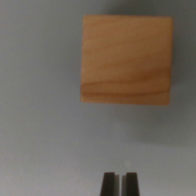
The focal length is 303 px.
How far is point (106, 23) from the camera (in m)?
0.145
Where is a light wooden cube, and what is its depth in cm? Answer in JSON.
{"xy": [126, 59], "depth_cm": 14.6}
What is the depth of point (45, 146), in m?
0.195
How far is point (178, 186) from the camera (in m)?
0.195
